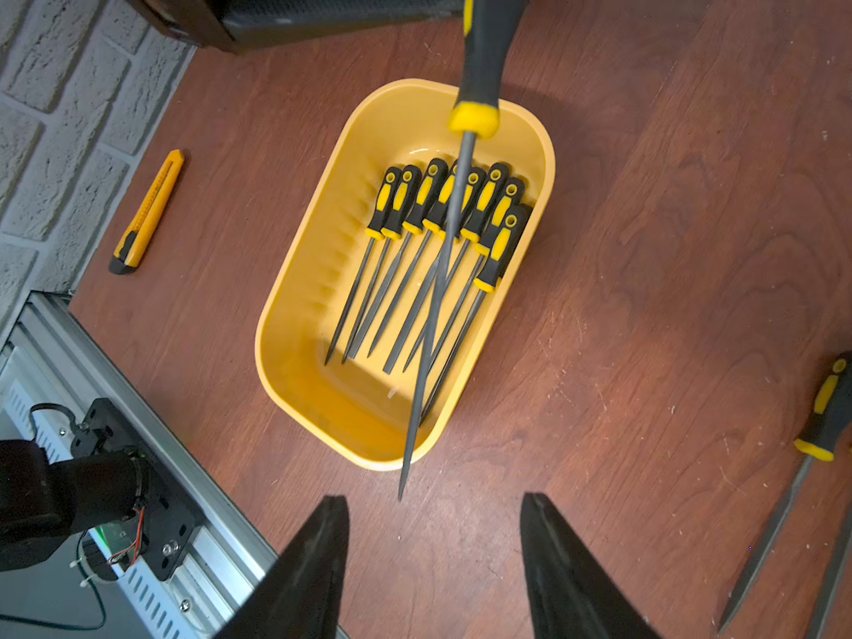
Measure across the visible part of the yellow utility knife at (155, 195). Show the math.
Real span ≈ 15.4 cm
Opposite edges: (118, 274), (177, 149)
Span in pixels = √((177 − 118)² + (274 − 149)²) = 138 px
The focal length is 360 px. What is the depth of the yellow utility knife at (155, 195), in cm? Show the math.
Depth = focal length × real span ÷ span in pixels = 360 × 15.4 ÷ 138 = 40.2 cm
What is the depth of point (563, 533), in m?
0.08
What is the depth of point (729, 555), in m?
0.22
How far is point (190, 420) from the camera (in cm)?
37.4
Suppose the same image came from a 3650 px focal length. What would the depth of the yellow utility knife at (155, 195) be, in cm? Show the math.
Depth = focal length × real span ÷ span in pixels = 3650 × 15.4 ÷ 138 = 407.3 cm
